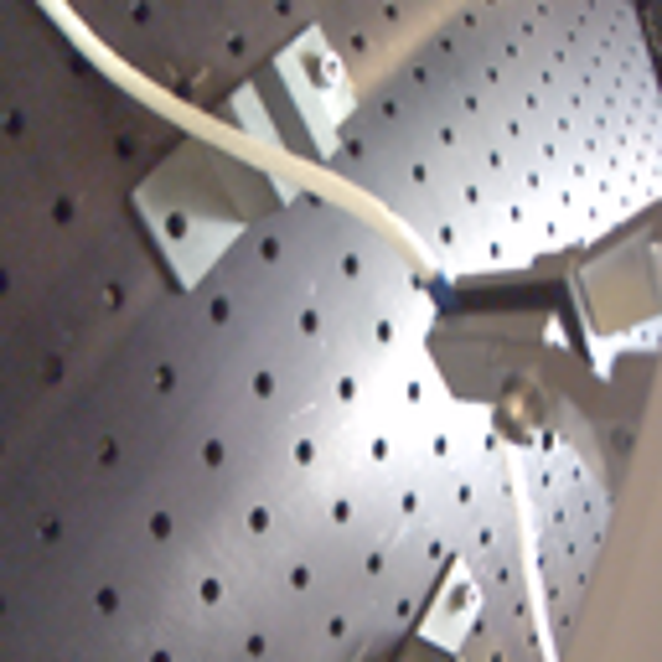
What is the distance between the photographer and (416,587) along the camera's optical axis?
0.693 ft

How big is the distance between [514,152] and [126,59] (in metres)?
0.187

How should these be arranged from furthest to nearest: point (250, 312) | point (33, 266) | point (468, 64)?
point (468, 64), point (250, 312), point (33, 266)

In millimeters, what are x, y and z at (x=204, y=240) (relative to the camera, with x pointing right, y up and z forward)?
(-39, 21, 157)

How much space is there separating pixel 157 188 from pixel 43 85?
0.041 metres

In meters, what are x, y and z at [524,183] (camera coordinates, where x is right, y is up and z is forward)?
(0.096, 0.058, 0.260)

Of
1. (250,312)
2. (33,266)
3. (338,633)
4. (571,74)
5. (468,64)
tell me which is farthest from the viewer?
(571,74)

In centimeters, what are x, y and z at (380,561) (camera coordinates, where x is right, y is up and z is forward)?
(1.7, -6.5, 20.2)

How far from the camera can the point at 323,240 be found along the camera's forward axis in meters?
0.187

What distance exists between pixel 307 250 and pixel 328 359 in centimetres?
2.9

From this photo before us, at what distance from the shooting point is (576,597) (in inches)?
11.50

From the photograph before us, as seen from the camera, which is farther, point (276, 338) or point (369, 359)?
point (369, 359)

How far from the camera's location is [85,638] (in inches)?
5.34

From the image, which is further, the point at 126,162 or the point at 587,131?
the point at 587,131

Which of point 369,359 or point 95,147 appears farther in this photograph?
point 369,359

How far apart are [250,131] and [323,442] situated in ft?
0.276

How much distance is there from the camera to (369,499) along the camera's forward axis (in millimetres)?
197

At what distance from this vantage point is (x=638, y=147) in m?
0.358

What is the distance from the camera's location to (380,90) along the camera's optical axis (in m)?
0.203

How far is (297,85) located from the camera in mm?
150

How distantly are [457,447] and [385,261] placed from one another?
2.74 inches

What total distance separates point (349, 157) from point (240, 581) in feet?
0.384

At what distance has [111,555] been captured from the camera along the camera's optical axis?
0.142 m
